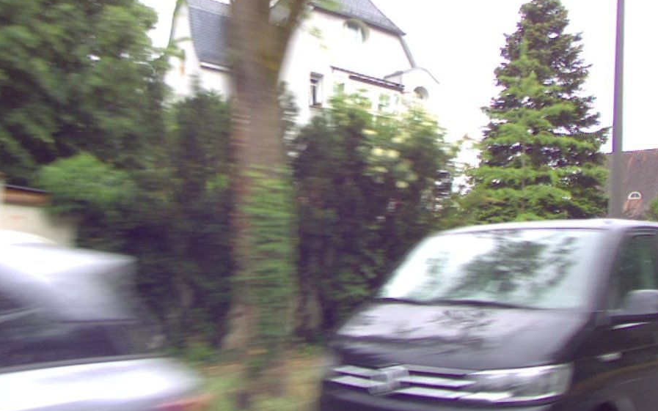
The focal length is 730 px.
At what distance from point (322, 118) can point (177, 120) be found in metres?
2.25

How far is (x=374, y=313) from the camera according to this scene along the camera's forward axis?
5131 mm

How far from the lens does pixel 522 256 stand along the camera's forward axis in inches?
258

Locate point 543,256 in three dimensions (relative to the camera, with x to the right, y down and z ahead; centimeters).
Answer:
(209, 50, 756)

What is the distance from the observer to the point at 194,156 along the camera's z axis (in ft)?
34.1

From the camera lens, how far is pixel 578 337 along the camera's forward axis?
4427 mm

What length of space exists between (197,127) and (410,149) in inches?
179

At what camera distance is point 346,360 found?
16.1 feet

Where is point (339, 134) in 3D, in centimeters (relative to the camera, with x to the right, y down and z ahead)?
(14, -111, 1224)

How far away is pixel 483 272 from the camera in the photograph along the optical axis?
6859mm

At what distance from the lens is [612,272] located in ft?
16.1

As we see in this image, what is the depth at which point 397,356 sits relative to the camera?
4.55 meters

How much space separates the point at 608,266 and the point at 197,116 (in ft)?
21.3

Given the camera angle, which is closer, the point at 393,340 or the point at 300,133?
the point at 393,340

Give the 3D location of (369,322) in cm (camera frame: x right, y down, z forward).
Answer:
(27, 77, 499)

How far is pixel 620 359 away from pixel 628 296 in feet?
1.26

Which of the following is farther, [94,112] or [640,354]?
[94,112]

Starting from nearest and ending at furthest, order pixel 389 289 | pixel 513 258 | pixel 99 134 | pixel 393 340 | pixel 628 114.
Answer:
pixel 393 340 → pixel 389 289 → pixel 513 258 → pixel 99 134 → pixel 628 114

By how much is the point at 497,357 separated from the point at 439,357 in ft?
1.07

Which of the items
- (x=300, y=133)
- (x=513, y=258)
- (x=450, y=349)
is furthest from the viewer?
(x=300, y=133)

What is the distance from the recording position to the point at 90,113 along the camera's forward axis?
14752mm

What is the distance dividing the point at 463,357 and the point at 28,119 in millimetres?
11647

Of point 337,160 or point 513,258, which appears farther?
point 337,160
